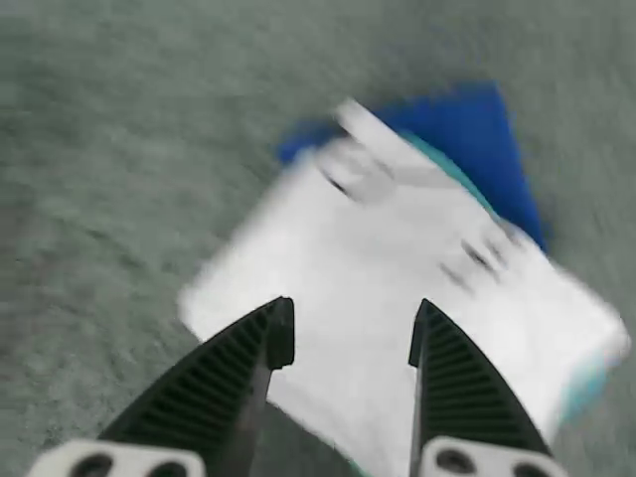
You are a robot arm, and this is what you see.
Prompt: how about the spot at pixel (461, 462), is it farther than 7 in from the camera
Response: nope

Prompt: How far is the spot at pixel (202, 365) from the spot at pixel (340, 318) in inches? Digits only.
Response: 4.2

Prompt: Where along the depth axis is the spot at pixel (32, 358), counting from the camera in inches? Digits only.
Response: 9.9

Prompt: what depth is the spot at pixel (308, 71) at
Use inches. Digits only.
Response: 10.9

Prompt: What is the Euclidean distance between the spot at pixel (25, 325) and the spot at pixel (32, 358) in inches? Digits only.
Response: 0.7

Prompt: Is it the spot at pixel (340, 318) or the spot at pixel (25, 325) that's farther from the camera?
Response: spot at pixel (25, 325)

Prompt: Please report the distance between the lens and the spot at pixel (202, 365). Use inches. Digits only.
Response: 4.0

